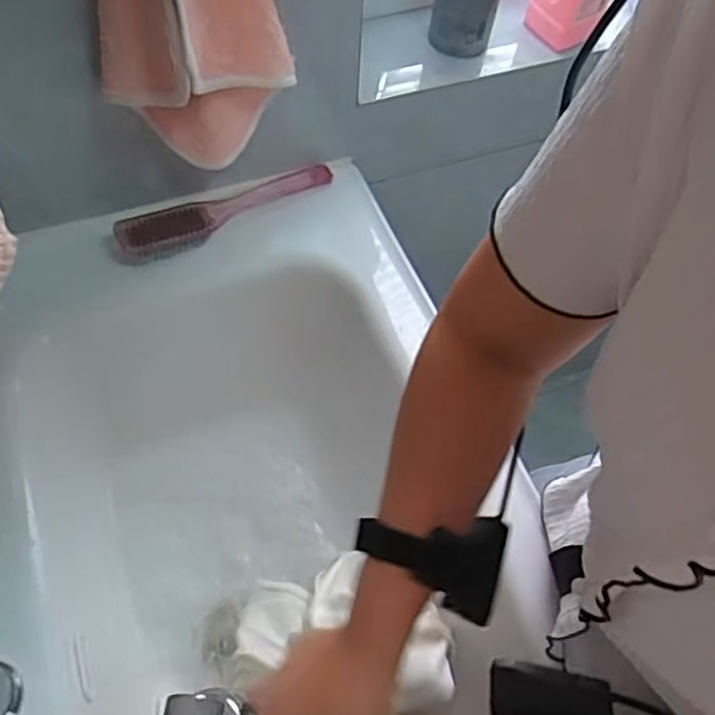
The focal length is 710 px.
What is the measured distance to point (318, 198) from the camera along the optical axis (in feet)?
2.56

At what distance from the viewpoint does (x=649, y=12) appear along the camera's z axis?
27.0 cm

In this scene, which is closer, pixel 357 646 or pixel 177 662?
pixel 357 646

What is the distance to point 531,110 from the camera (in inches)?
32.98

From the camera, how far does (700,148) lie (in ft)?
0.84

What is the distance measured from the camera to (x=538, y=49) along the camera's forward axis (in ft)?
2.82

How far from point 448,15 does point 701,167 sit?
599mm

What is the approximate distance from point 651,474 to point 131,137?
1.884ft

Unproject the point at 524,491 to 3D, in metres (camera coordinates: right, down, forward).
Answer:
(0.144, 0.116, 0.614)

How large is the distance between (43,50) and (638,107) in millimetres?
500

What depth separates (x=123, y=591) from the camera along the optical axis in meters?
0.67

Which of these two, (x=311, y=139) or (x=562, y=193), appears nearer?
(x=562, y=193)

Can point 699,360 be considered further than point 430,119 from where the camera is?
No

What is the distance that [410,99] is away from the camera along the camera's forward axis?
0.78 metres

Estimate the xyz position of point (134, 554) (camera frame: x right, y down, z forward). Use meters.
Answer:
(-0.216, 0.191, 0.690)

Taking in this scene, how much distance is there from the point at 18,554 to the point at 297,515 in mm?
260

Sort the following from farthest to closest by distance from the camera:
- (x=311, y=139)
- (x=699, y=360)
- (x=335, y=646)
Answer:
(x=311, y=139)
(x=335, y=646)
(x=699, y=360)

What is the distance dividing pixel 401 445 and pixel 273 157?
1.464 feet

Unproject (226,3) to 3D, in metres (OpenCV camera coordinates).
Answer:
(-0.099, -0.266, 0.536)

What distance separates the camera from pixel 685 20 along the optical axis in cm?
25.3

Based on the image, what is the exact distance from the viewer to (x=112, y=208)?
73.4 cm

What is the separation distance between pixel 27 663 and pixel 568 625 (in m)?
0.44

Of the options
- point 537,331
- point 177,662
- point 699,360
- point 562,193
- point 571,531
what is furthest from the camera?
point 177,662
